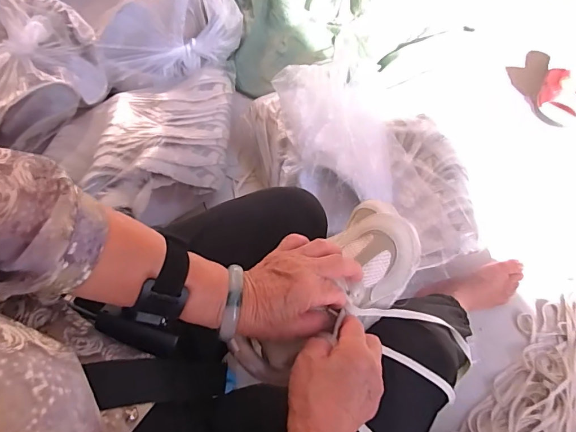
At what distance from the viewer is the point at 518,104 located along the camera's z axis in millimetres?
1036

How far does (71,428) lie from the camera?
204 mm

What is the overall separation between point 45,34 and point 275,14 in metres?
0.609

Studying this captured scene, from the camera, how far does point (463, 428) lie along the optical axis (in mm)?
712

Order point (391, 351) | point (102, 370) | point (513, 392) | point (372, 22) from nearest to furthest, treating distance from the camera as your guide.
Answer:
point (102, 370), point (391, 351), point (513, 392), point (372, 22)

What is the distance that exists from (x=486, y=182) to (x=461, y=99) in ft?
0.735

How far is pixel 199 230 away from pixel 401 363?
23.7 cm

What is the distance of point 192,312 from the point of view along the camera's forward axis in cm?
32.6

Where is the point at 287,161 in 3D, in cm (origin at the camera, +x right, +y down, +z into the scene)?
(-0.3, -10.4, 79.5)

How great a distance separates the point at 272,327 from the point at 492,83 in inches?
38.64

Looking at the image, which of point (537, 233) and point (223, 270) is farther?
point (537, 233)

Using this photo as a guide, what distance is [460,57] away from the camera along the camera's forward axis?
107.9 centimetres

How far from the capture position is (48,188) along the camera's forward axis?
265mm

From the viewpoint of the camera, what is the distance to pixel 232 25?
1015 mm

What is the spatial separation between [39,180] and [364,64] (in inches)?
36.40

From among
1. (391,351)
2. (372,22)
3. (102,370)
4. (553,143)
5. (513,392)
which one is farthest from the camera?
(372,22)

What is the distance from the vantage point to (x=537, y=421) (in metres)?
0.681

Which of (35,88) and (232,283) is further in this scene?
(35,88)

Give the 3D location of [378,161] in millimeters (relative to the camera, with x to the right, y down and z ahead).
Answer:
(169, -103, 787)

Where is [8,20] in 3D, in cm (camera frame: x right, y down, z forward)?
(-55.8, -39.0, 79.6)

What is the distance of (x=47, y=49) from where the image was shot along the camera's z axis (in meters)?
0.867

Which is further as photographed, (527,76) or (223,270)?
(527,76)

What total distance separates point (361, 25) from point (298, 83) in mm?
472
